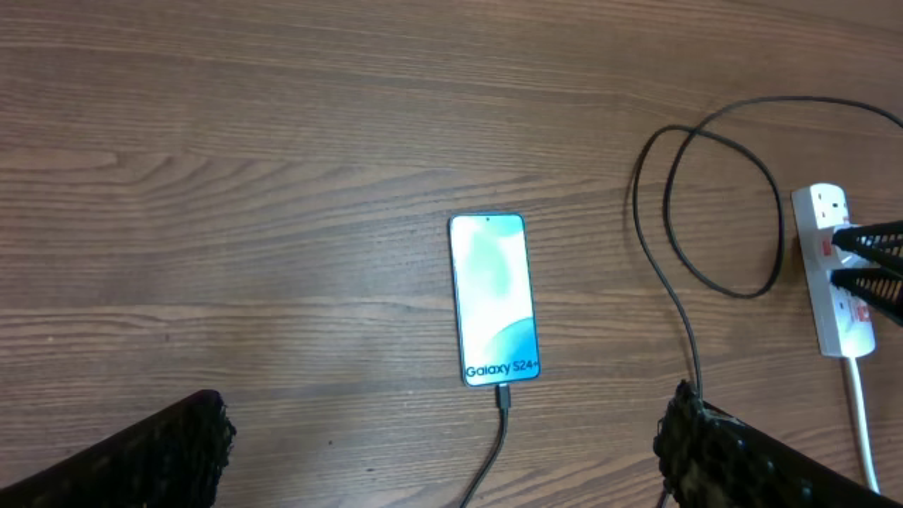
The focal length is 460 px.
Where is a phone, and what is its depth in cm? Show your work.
Pixel: (490, 263)
Edges: (486, 214), (502, 382)
Apparent size = √((502 - 486)² + (382 - 214)²) = 169 px
Real size ≈ 15.7 cm
Depth = focal length × real size / apparent size = 460 × 15.7 / 169 = 42.7 cm
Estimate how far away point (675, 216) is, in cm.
51.4
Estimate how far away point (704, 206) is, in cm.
52.8
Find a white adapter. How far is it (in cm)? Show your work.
Pixel: (844, 330)
Edges: (819, 183), (852, 358)
Apparent size = √((852 - 819)² + (358 - 183)²) = 178 px
Real size ≈ 20.8 cm
Depth = focal length × real size / apparent size = 460 × 20.8 / 178 = 53.8 cm
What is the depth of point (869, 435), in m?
0.545
